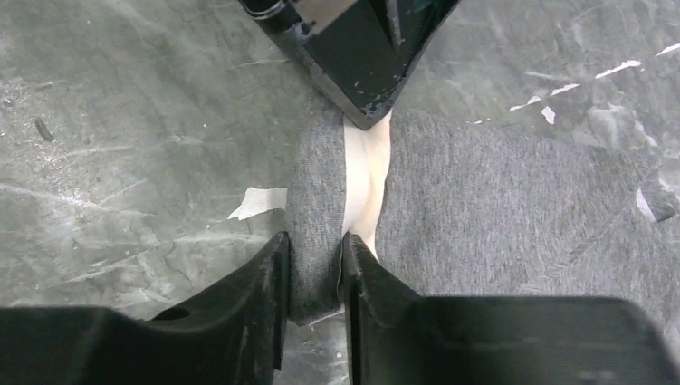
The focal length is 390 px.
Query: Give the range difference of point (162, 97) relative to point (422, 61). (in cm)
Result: -2.7
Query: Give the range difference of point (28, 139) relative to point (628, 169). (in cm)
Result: -6.6
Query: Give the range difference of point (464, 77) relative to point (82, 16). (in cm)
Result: 4.0
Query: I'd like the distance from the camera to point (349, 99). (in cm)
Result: 12.0
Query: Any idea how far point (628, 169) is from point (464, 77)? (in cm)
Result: 10.0
